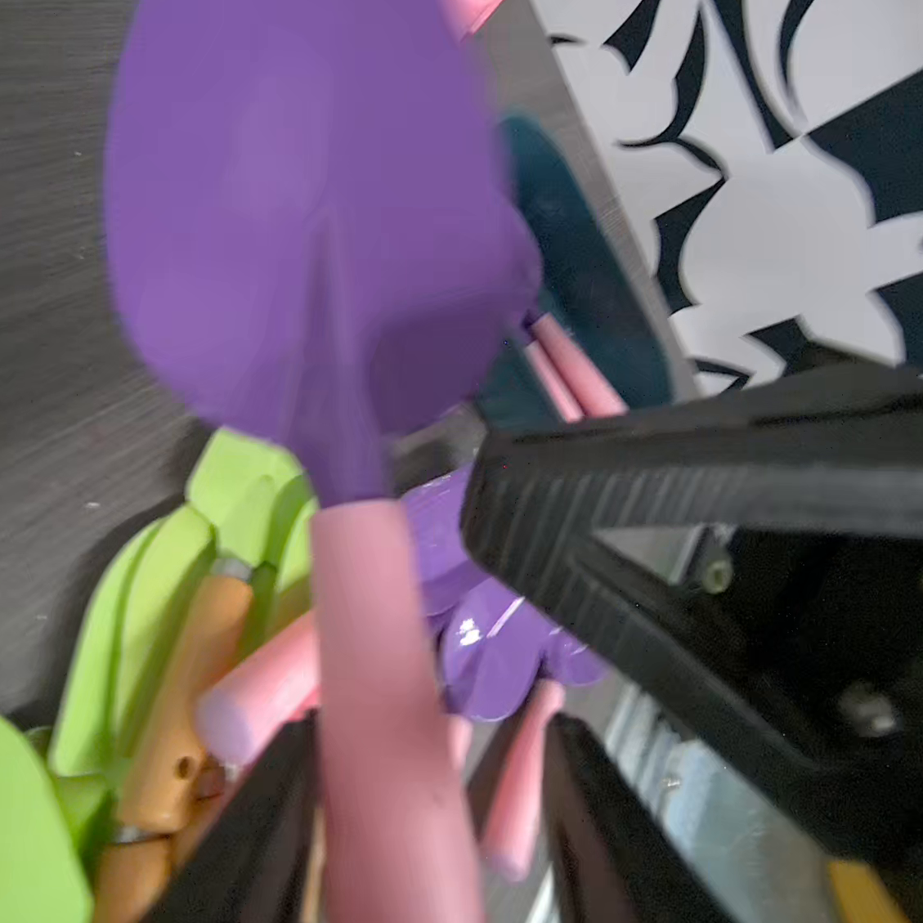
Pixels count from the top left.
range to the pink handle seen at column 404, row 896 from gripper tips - 2cm
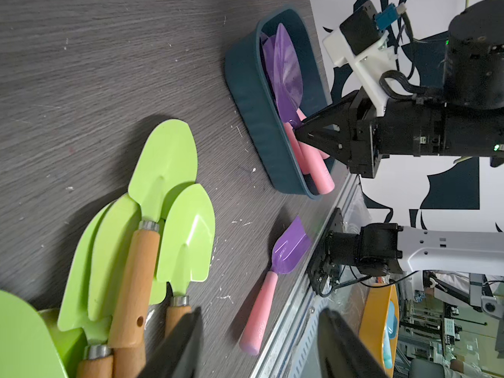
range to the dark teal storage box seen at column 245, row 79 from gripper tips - 26cm
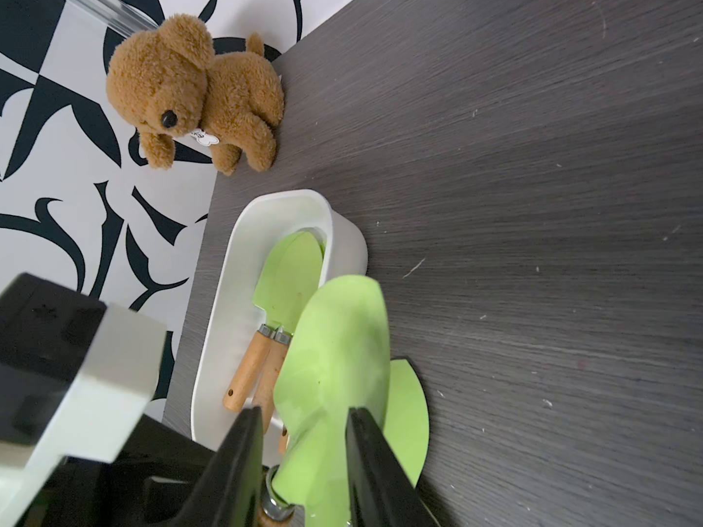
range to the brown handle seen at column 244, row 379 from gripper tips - 27cm
